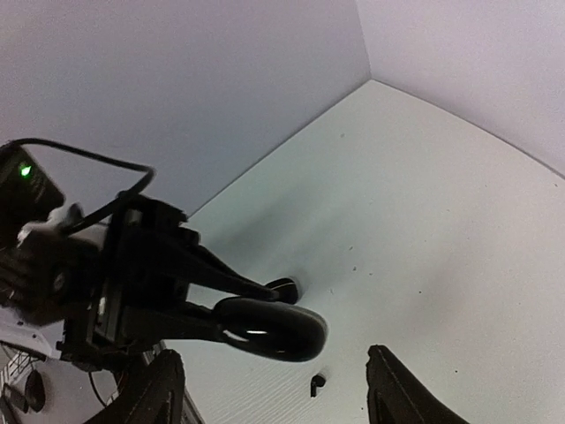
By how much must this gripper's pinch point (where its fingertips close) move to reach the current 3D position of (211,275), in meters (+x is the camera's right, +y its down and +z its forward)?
(-0.033, -0.019, 0.061)

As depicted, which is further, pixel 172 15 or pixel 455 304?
pixel 172 15

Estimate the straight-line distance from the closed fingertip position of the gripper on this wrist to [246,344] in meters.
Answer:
0.035

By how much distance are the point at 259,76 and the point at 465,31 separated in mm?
388

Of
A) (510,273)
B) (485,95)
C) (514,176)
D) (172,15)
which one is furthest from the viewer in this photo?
(485,95)

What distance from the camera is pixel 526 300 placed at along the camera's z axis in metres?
0.308

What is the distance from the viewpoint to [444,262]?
38.9cm

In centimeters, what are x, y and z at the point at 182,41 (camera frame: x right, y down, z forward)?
(-14.9, -27.0, 41.4)

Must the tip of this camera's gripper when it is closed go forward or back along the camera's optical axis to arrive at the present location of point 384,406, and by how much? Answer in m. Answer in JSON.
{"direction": "back", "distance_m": 0.019}

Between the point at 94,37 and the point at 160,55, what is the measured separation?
11.1cm

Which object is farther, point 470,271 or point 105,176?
point 105,176

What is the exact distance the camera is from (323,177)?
55.6 cm

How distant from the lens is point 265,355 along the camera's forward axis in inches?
4.85

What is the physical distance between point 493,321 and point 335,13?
621 mm

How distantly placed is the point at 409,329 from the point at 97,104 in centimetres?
55.5

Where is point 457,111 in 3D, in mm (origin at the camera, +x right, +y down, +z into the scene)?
(385, -214, 542)

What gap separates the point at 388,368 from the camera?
7.6 centimetres

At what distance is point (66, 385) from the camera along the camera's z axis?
18.15 inches

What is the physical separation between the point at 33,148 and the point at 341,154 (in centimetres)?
54.8

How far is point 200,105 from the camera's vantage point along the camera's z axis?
0.498 metres

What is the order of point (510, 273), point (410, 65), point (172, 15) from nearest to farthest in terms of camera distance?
point (510, 273) < point (172, 15) < point (410, 65)

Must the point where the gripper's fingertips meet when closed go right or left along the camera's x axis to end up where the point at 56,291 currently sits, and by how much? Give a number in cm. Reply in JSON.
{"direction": "left", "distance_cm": 8.8}

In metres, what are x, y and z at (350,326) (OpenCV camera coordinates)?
(0.101, 0.156, 0.388)

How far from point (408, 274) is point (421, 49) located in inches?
17.46

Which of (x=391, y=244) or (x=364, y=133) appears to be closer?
(x=391, y=244)

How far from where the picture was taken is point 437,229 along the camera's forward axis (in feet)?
1.380

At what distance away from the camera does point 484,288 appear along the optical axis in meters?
0.345
